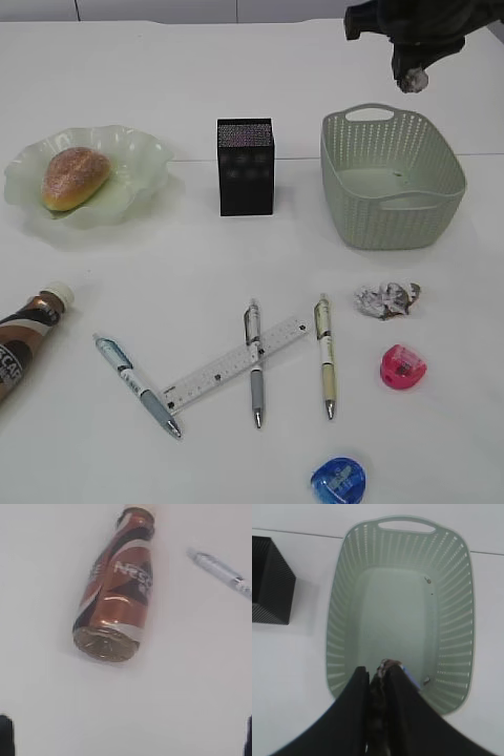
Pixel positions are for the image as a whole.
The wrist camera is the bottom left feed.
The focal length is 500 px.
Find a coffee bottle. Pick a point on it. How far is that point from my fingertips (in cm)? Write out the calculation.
Where the fingertips would meet: at (130, 749), depth: about 12.0 cm
Coffee bottle: at (117, 585), depth: about 41.6 cm
Ahead = object depth - fingertip depth = 41.6 - 12.0 = 29.6 cm
Right of the fingertips: about -0.5 cm
Down from the fingertips: about -5.9 cm
Total distance = sqrt(ahead^2 + right^2 + down^2) = sqrt(29.6^2 + (-0.5)^2 + (-5.9)^2) = 30.2 cm
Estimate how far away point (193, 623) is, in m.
0.469
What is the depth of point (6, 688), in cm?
42.7
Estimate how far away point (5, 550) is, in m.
0.492
